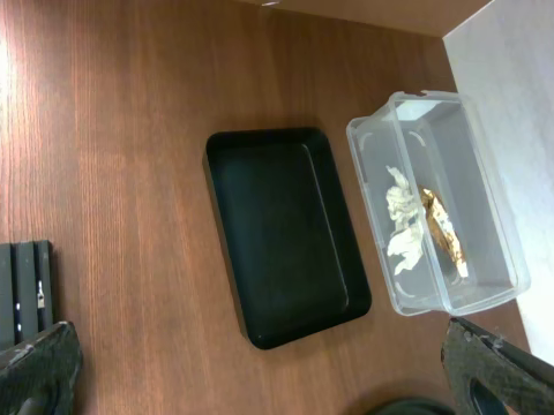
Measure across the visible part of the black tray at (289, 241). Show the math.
Real span ≈ 27.9 cm
Opposite edges: (258, 132), (312, 332)
Apparent span = √((312 − 258)² + (332 − 132)²) = 207 px
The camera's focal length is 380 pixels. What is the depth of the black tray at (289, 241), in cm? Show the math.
Depth = focal length × real span ÷ apparent span = 380 × 27.9 ÷ 207 = 51.2 cm
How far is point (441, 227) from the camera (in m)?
0.601
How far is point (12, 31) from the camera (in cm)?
43.4
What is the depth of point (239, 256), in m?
0.481
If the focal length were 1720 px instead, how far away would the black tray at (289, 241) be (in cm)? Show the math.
Depth = focal length × real span ÷ apparent span = 1720 × 27.9 ÷ 207 = 231.8 cm
